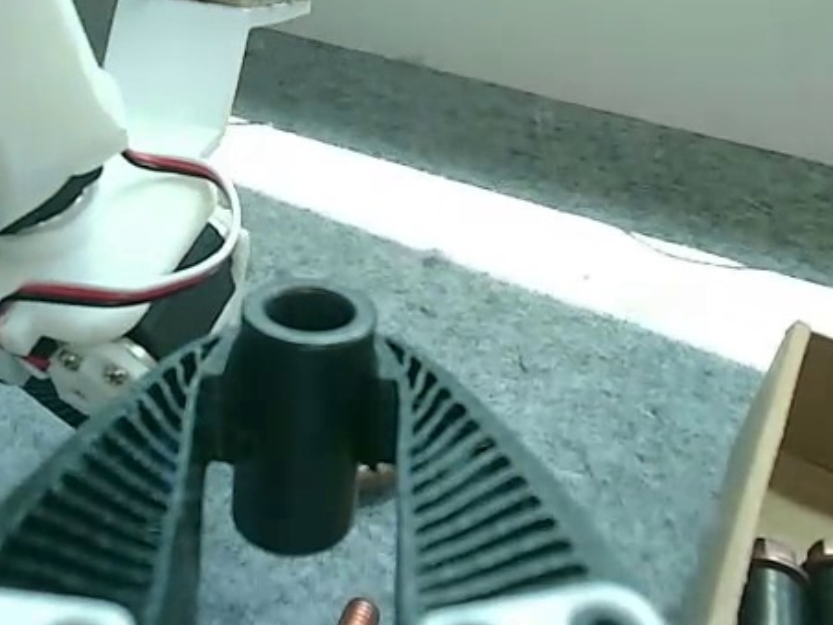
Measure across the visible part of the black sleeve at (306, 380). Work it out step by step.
Actual size ≈ 4.0 cm
Endpoints: (306, 284), (306, 554)
Apparent size = 554 − 284 = 270 px
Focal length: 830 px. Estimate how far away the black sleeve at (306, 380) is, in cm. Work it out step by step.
Distance from the camera = focal length × actual size ÷ apparent size = 830 × 4.0 ÷ 270 = 12.3 cm
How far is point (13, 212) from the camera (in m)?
0.148
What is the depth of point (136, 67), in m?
0.197
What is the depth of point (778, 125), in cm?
43.6
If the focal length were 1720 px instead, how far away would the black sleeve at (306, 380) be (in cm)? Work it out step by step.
Distance from the camera = focal length × actual size ÷ apparent size = 1720 × 4.0 ÷ 270 = 25.5 cm
